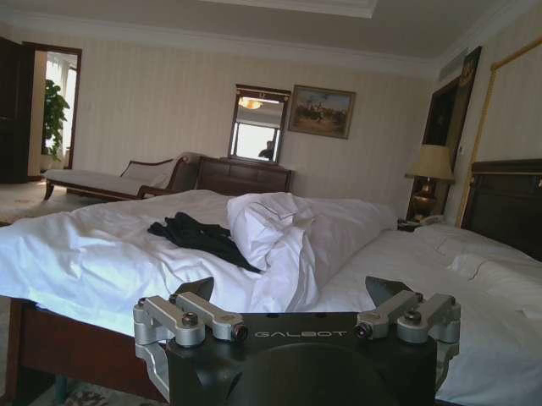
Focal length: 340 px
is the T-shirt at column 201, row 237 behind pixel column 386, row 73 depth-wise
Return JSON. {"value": false}
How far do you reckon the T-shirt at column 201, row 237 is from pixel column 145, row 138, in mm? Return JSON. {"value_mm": 3843}
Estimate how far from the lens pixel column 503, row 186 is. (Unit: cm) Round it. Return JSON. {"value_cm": 207}
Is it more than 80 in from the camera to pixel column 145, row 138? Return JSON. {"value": true}
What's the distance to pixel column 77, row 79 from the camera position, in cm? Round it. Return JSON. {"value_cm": 451}
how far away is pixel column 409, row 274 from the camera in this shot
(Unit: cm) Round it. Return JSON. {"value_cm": 134}
